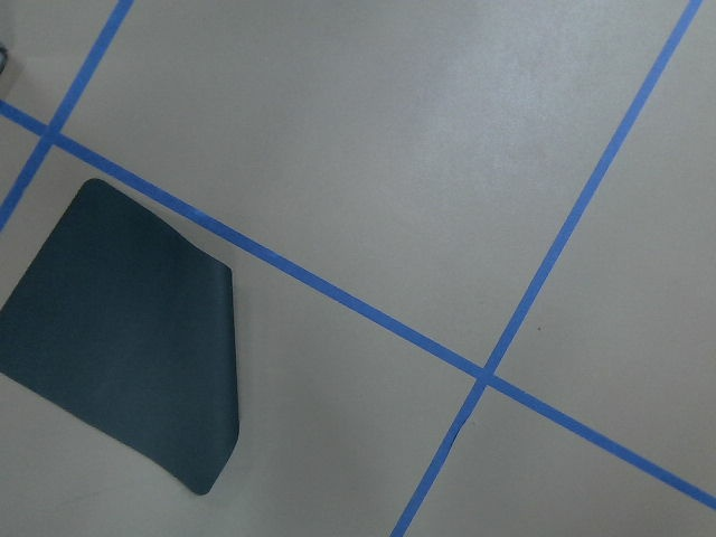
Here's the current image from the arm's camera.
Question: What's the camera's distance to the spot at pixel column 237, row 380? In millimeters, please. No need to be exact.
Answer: 409

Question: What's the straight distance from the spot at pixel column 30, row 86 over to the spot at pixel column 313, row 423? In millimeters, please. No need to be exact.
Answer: 339

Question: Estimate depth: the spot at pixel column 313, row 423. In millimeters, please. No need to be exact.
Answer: 415

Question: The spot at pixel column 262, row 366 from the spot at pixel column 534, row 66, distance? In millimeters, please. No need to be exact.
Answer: 331

